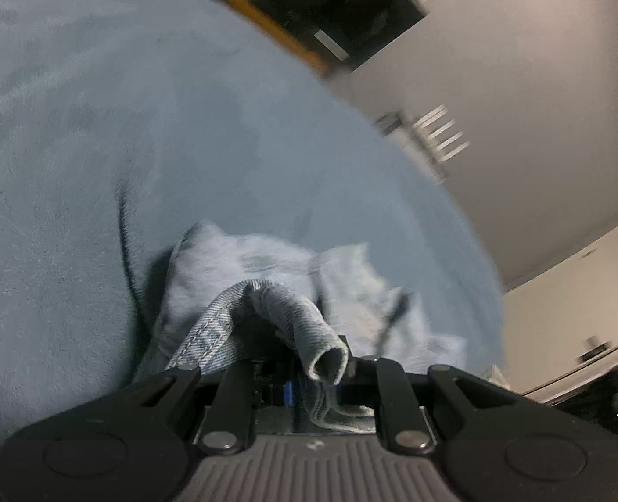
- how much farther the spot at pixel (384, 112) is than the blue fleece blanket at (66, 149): 1.49 meters
